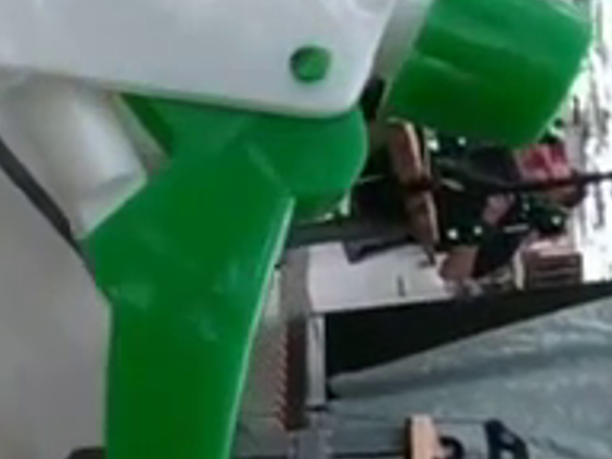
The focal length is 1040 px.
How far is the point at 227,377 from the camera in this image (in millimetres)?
92

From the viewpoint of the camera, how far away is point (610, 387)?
3.258 metres

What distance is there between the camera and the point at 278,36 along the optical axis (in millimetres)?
105

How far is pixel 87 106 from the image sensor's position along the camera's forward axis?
0.101 meters

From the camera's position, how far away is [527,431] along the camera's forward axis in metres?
3.117

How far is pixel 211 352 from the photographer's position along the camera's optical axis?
92 millimetres

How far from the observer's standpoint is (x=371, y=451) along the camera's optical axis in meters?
2.937

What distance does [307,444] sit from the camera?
2.882m

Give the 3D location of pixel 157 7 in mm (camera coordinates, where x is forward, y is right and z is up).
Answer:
(102, -15, 22)

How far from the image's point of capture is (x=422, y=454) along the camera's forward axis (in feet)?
8.699
